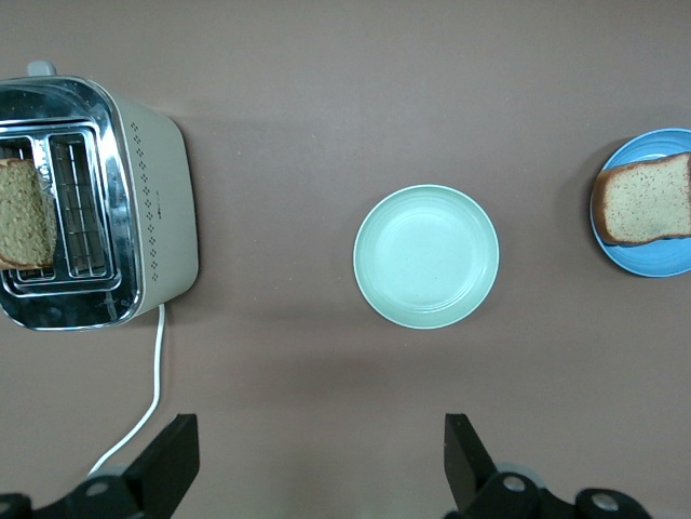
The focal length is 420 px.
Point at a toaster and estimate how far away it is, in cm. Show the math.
Location: (109, 157)
Edge pixels: (99, 85), (99, 327)
Size in pixels = 327 - 85 = 242 px
Actual size: about 23.8 cm
Depth = focal length * actual size / size in pixels = 420 * 23.8 / 242 = 41.3 cm
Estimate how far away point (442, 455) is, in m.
0.637
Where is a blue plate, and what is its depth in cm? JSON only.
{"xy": [663, 258], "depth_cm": 57.8}
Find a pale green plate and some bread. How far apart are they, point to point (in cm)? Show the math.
Pale green plate: at (425, 254), depth: about 59.0 cm
Bread: at (641, 199), depth: about 55.0 cm
Difference across the image: about 29.0 cm
Depth difference = 59.0 - 55.0 = 4.0 cm
Distance = sqrt(difference across the image^2 + depth difference^2) = sqrt(29.0^2 + 4.0^2) = 29.3 cm
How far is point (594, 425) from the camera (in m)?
0.629
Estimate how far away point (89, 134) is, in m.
0.399
